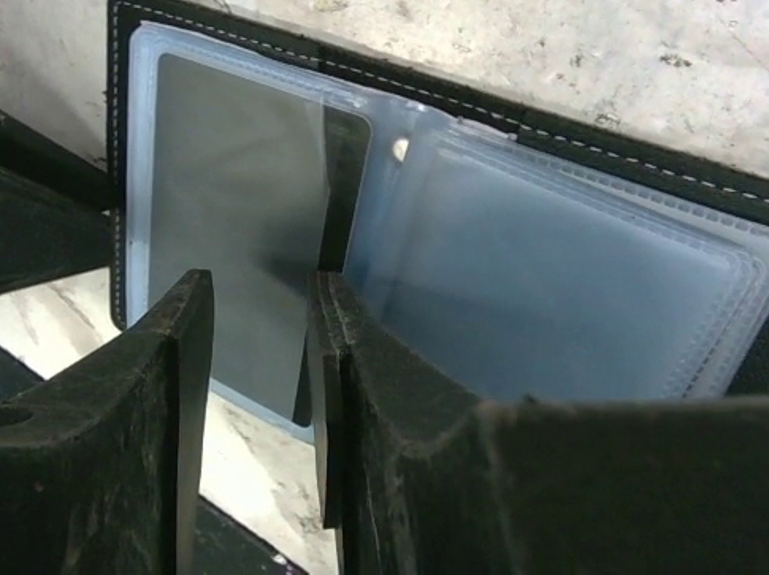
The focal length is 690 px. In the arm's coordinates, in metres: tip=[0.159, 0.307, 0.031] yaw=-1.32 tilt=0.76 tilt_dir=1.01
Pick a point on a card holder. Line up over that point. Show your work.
Card holder: at (589, 266)
Going straight down, the gripper lands at: (289, 265)
Error right in the image ≈ 0.063 m
Error up in the image ≈ 0.017 m
Image right, in the arm's axes = (cos(yaw), sin(yaw)) = (cos(-1.32), sin(-1.32)) = (0.248, -0.969)
Image up, in the arm's axes = (-sin(yaw), cos(yaw)) = (0.969, 0.248)
Move = error right × image right + error up × image up = 0.063 × (0.248, -0.969) + 0.017 × (0.969, 0.248) = (0.032, -0.057) m
Goal = tip + move = (0.159, 0.307) + (0.032, -0.057) = (0.191, 0.250) m
Distance to move = √(0.032² + (-0.057)²) = 0.065 m
Already lined up (within 0.02 m)? 0.065 ≥ 0.02, so no
